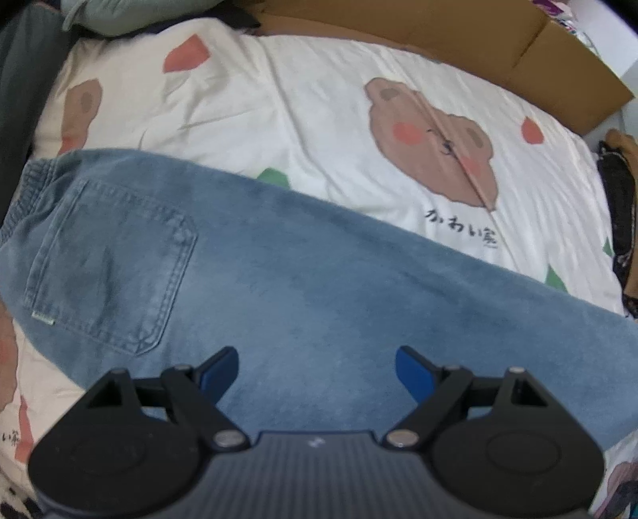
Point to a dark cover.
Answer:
[24, 80]

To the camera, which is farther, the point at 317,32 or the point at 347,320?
the point at 317,32

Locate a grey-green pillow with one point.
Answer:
[104,15]

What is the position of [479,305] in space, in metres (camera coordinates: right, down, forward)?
(0.171, 0.030, 0.275)

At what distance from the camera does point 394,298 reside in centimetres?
26.9

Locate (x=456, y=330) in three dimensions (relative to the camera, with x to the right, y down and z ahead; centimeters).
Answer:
(14.0, 5.3, 26.8)

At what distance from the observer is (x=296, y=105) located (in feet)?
1.046

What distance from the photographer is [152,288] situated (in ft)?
0.785

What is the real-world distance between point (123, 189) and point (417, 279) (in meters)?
0.303

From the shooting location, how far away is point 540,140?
0.361 metres

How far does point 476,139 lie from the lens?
339 mm

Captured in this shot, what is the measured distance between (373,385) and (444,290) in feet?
0.379

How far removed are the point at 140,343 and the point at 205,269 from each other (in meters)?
0.094

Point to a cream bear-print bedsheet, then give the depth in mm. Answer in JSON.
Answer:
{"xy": [327, 119], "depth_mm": 318}

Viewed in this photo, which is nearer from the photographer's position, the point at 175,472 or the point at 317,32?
the point at 175,472

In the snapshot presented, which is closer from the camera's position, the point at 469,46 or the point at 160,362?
the point at 160,362

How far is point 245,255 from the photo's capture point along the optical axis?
26.3cm

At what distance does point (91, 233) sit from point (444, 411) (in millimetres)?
300

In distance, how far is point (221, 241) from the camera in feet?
0.852

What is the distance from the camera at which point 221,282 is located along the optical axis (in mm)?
257
